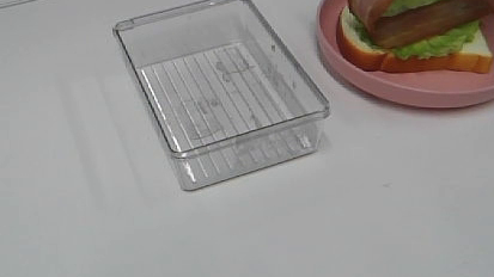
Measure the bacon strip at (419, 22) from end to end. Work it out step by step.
Actual span: about 11.8 cm
Opposite edges: (371, 38), (486, 2)
Span in pixels = sqrt((486 - 371)^2 + (38 - 2)^2) = 121 px
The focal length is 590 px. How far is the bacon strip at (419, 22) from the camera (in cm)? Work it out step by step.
Depth = focal length * actual span / span in pixels = 590 * 11.8 / 121 = 57.5 cm
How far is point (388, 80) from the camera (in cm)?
51.9
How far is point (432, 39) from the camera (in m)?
0.550
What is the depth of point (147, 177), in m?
0.487
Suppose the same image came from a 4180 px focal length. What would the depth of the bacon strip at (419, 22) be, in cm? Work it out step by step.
Depth = focal length * actual span / span in pixels = 4180 * 11.8 / 121 = 407.6 cm
